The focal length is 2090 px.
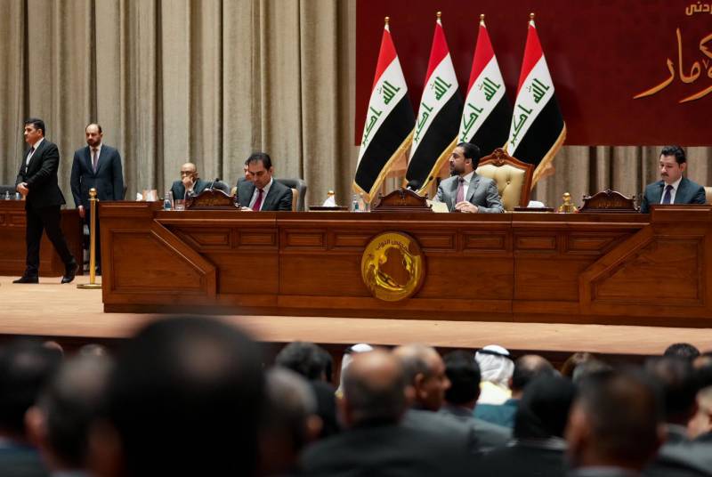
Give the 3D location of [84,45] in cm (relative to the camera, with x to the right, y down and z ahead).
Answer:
(-335, -237, 2573)

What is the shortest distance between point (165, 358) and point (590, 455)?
1279mm

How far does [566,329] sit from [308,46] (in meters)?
11.8

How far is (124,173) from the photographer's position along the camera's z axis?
24.9m

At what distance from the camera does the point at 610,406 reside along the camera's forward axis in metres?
3.09

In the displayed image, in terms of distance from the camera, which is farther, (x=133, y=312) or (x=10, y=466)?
(x=133, y=312)

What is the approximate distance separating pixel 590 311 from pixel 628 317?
0.26 meters

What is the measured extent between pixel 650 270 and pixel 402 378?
28.3 feet

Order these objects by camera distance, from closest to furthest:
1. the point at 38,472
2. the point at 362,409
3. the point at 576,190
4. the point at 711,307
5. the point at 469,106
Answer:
the point at 38,472, the point at 362,409, the point at 711,307, the point at 469,106, the point at 576,190

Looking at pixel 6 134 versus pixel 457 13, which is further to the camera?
pixel 6 134

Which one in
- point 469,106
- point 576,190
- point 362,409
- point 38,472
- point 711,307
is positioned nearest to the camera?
point 38,472

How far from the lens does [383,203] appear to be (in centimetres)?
1367

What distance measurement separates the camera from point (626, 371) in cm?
368

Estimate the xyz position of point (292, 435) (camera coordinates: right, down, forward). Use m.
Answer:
(-0.10, 0.32, 3.40)

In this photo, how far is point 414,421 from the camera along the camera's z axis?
5.00m

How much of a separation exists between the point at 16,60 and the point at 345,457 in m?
22.3

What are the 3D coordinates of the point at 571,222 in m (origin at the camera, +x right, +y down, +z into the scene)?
(1.35, -0.10, 13.09)

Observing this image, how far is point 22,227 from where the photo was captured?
20.8 meters

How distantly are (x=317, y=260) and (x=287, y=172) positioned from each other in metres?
10.1

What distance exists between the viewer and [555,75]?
65.0 ft

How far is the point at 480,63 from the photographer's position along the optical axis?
1933 cm

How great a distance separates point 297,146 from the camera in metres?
23.8

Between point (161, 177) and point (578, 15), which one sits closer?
point (578, 15)
